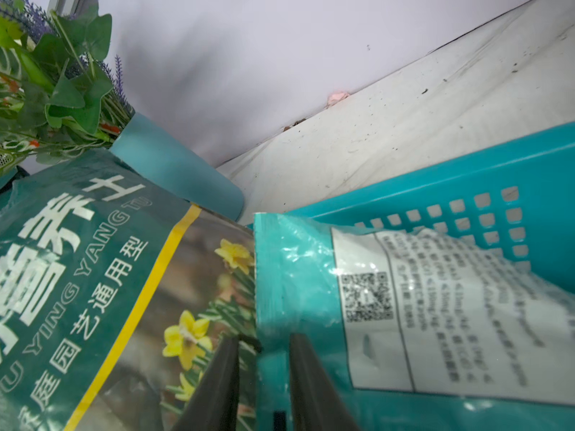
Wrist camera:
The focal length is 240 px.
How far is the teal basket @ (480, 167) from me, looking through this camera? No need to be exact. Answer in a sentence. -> The camera is 13 cm from the teal basket @ (480, 167).
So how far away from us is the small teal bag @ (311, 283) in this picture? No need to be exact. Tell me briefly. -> Approximately 10 cm.
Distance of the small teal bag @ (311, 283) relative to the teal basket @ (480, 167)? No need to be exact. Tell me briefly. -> approx 10 cm
